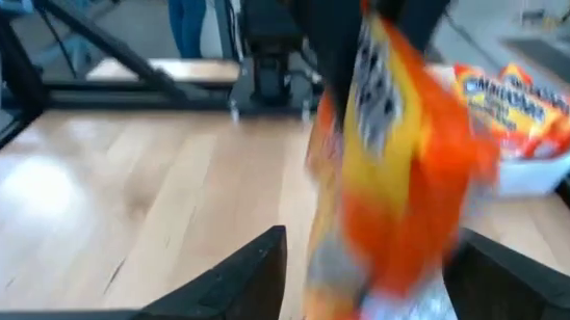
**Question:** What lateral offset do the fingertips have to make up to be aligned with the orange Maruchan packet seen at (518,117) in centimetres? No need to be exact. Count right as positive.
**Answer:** +20

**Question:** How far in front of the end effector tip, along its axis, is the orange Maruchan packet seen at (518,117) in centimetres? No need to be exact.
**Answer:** 27

